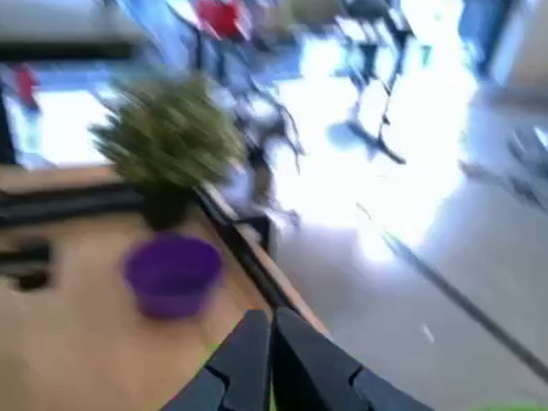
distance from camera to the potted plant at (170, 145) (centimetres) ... 53.8
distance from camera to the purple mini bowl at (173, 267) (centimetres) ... 56.6
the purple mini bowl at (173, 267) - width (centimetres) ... 10.8
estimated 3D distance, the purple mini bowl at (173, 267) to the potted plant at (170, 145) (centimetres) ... 14.8
